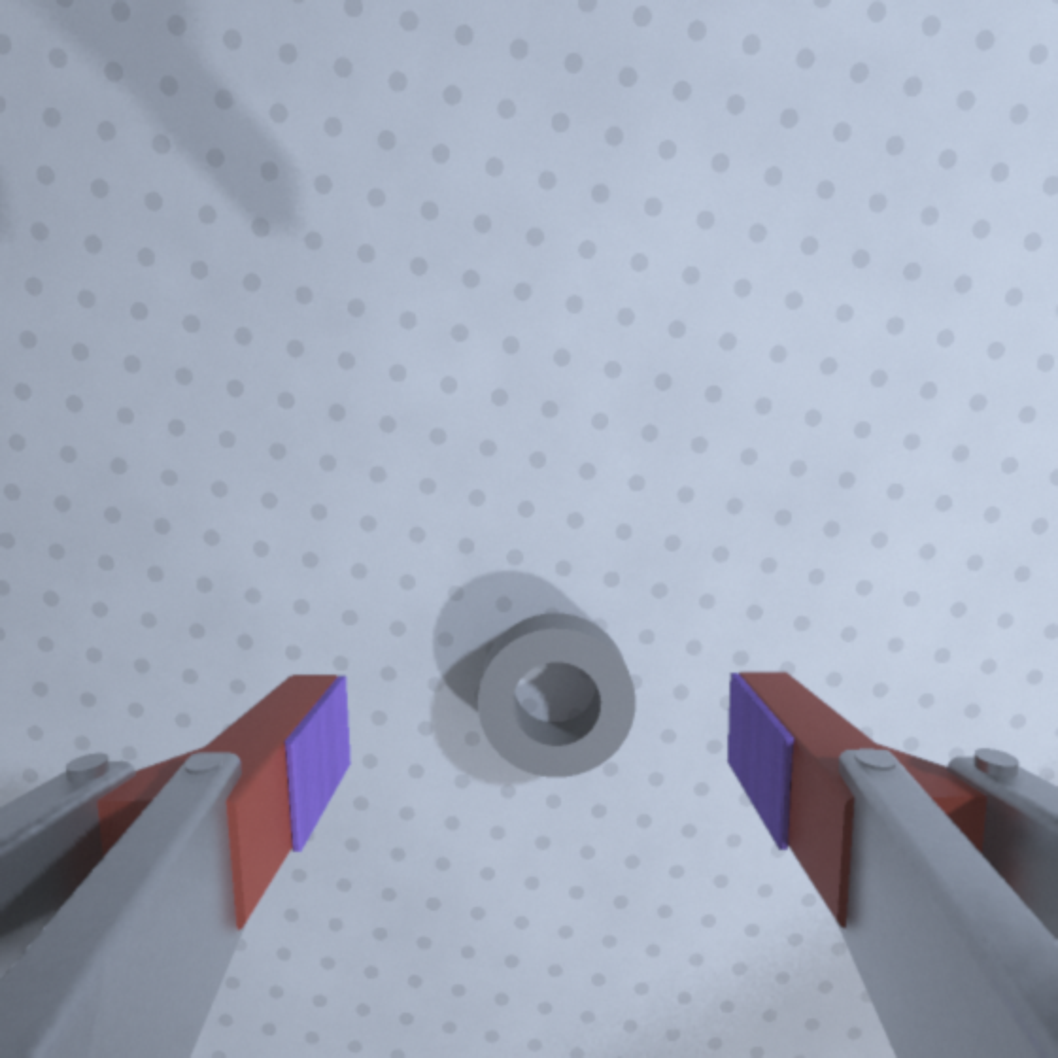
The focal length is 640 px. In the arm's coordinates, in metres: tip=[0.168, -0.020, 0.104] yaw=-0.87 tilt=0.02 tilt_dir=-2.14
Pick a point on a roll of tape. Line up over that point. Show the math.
Roll of tape: pixel (575, 733)
Spot straight below the gripper: (534, 572)
Gap right in the picture ≈ 0.014 m
Gap up in the picture ≈ -0.058 m
Picture right, in the arm's axes = (cos(yaw), sin(yaw)) = (cos(-0.87), sin(-0.87)) = (0.645, -0.764)
Picture up, in the arm's axes = (-sin(yaw), cos(yaw)) = (0.764, 0.645)
Move = gap right · picture right + gap up · picture up = 0.014 · (0.645, -0.764) + (-0.058) · (0.764, 0.645) = (-0.035, -0.048) m
New position = tip + move = (0.168, -0.020) + (-0.035, -0.048) = (0.133, -0.068) m
Length of the move = √((-0.035)² + (-0.048)²) = 0.059 m
Lined up already (within 0.02 m)? 0.059 ≥ 0.02, so no
